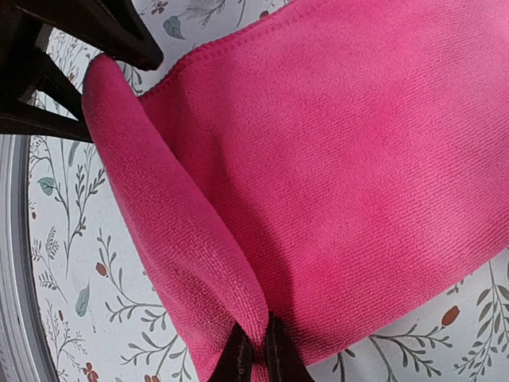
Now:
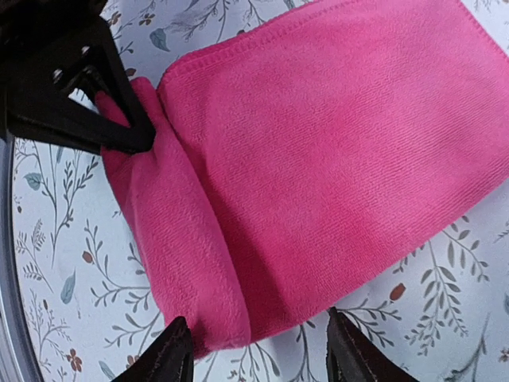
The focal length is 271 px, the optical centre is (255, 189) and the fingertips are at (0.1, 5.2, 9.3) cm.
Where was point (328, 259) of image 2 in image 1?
[365, 285]
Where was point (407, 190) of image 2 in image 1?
[466, 200]
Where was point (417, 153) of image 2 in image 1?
[478, 153]
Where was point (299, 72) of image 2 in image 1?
[333, 54]
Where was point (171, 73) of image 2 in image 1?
[185, 61]
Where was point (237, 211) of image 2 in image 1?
[260, 222]
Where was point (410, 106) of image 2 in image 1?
[467, 94]
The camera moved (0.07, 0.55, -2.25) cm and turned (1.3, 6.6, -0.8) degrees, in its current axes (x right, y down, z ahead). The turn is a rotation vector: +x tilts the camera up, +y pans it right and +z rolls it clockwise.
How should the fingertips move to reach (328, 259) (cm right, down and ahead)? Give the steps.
Same point in image 1: (365, 285)
Lens distortion: too large to triangulate
Depth ≈ 10.5 cm
Right of the camera ≈ 3.0 cm
Down from the camera ≈ 2.8 cm
From the fingertips = (right, down, depth) - fingertips = (3.0, 2.8, 10.5) - (0.1, 5.2, 9.3) = (2.9, -2.4, 1.2) cm
Between the fingers? no
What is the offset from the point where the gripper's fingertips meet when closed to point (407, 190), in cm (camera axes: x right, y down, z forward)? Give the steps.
Same point in image 1: (466, 200)
Lens distortion: too large to triangulate
Depth ≈ 10.3 cm
Right of the camera ≈ 6.5 cm
Down from the camera ≈ 0.1 cm
From the fingertips = (right, down, depth) - fingertips = (6.5, 0.1, 10.3) - (0.1, 5.2, 9.3) = (6.4, -5.1, 1.0) cm
Between the fingers? no
